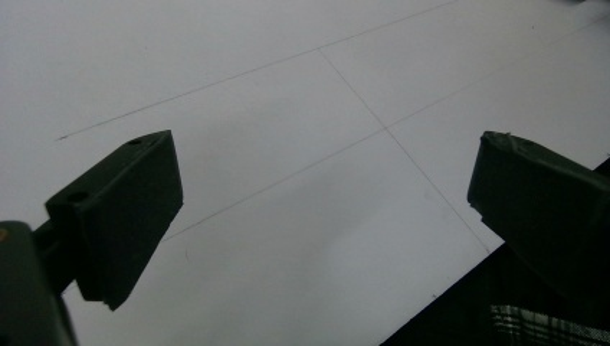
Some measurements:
The camera depth at pixel (163, 322) is 156 millimeters.
The camera depth at pixel (279, 278) is 173 millimeters.
The camera depth at pixel (390, 218) is 200 millimeters.
The camera depth at pixel (366, 219) is 197 millimeters.
The camera depth at pixel (400, 61) is 270 millimeters.
The camera depth at pixel (338, 42) is 271 millimeters.
The real-world distance between pixel (338, 42) and pixel (400, 61) is approximately 56 millimeters.
The depth of pixel (367, 299) is 175 millimeters.
